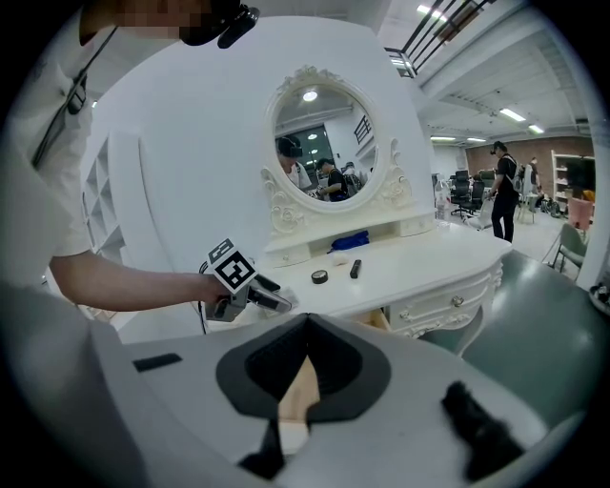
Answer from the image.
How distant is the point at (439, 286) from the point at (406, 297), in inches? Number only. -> 3.5
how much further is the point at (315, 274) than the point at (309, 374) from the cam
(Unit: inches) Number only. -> 5.9
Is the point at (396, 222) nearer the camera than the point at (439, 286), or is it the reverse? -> point at (439, 286)
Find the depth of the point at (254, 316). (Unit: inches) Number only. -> 13.1
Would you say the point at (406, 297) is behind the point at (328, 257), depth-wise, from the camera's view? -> no
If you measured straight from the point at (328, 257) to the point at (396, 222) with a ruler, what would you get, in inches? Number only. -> 12.7
